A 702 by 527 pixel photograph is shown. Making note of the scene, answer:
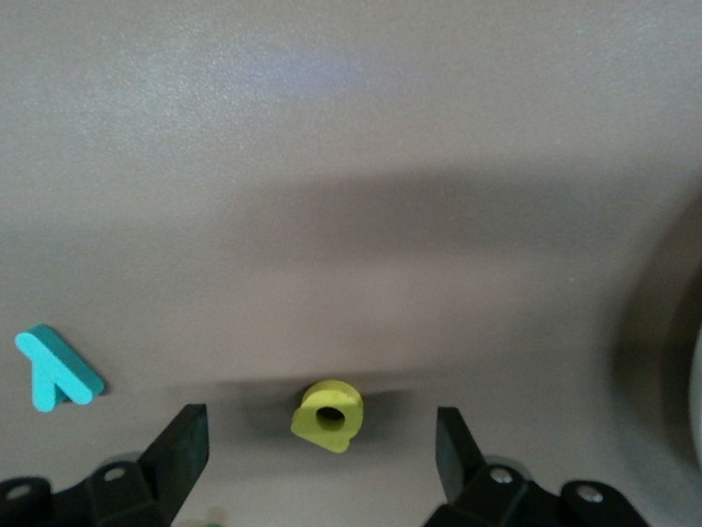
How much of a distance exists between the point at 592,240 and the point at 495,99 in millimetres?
61

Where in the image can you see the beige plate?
[698, 400]

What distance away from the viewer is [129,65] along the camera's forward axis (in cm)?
13.7

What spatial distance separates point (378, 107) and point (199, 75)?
0.060 meters

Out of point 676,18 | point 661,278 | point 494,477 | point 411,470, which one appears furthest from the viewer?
point 411,470

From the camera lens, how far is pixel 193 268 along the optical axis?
0.154 metres

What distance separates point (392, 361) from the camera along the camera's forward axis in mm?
163

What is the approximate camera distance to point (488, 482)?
0.342 ft

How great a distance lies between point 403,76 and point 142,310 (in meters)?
0.125

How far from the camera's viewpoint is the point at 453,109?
0.140 metres

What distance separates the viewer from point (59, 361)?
0.509 feet

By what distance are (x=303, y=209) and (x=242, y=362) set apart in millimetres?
64

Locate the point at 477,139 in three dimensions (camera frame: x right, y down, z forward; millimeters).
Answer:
(42, -42, 143)

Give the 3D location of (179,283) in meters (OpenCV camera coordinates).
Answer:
(-0.064, 0.007, 0.155)

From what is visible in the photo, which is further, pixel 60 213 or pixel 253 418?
pixel 253 418

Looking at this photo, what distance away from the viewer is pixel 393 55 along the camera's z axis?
0.136 meters

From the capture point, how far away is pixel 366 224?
150 mm

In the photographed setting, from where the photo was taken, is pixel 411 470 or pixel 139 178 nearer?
pixel 139 178
